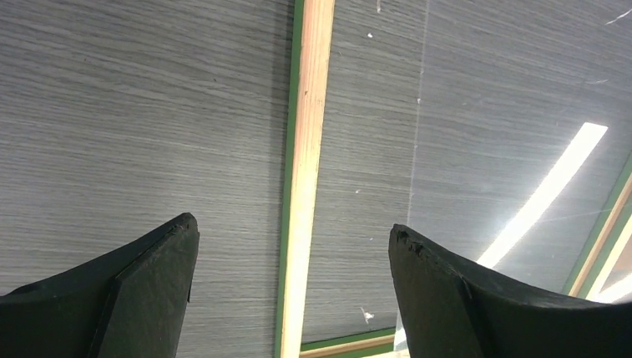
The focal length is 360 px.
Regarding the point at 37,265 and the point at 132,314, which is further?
the point at 37,265

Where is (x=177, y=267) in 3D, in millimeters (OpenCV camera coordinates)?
(-47, 30, 119)

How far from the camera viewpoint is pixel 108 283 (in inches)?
3.07

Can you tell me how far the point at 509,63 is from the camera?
250 mm

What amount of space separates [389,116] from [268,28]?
9.5 cm

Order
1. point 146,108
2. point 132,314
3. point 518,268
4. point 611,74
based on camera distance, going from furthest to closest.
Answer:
point 518,268 > point 611,74 > point 146,108 > point 132,314

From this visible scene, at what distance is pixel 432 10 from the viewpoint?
217 millimetres

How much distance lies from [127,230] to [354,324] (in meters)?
0.204

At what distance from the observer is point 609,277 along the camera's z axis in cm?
40.7

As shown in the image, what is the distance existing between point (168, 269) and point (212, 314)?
0.172 m

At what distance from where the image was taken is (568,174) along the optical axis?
31.6 cm

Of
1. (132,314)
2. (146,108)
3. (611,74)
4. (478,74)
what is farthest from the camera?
(611,74)

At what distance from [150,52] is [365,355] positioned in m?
0.288

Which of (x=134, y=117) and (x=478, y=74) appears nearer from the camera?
(x=134, y=117)

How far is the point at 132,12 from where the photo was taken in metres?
0.171

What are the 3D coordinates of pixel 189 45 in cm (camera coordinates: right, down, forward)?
(-6.6, -6.9, 18.5)

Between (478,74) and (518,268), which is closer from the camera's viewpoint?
(478,74)

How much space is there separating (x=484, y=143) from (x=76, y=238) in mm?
283

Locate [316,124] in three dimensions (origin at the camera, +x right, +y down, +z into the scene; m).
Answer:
(0.000, -0.032, 0.214)

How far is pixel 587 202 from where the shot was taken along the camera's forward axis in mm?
339

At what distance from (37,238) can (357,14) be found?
0.739 feet

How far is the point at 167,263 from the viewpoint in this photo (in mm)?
110

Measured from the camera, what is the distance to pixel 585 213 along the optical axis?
345 millimetres
